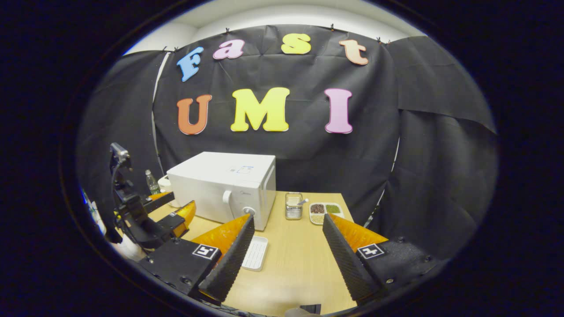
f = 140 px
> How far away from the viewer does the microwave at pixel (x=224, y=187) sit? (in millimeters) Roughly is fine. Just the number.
426
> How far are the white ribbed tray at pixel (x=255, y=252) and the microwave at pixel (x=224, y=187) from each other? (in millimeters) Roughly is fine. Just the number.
284
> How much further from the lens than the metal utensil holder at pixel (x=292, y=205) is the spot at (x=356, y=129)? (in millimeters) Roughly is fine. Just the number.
123
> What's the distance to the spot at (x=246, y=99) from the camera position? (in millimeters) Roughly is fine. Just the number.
776
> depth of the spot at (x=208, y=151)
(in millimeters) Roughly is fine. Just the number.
894
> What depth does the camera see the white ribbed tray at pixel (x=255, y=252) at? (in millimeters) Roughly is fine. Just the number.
386
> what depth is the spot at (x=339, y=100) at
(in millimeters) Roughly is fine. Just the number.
689
